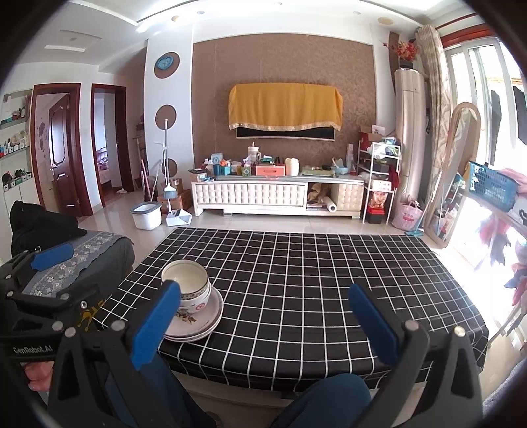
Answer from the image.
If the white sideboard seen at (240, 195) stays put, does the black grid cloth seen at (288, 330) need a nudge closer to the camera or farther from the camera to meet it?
Farther
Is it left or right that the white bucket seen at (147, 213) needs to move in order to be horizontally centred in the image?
Right
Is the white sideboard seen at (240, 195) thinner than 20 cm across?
No
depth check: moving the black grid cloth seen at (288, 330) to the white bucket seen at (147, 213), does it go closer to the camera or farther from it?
Farther
